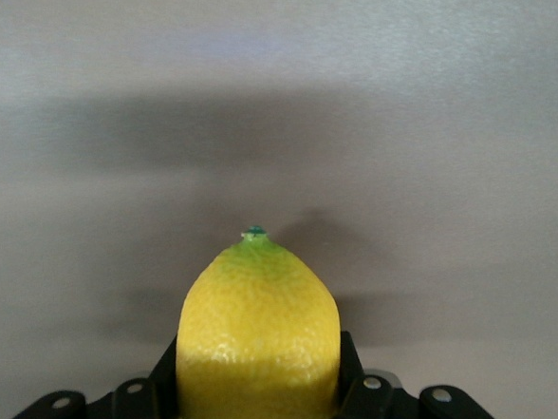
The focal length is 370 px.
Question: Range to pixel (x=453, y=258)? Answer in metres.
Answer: 0.156 m

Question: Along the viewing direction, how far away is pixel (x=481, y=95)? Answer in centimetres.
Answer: 13.4 cm

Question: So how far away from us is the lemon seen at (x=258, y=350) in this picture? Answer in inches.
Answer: 4.3 in

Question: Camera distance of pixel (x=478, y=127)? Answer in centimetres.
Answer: 13.8 cm

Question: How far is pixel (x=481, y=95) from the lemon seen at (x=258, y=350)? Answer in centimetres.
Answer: 12.0 cm

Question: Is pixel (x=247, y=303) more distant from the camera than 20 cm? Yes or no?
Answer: no

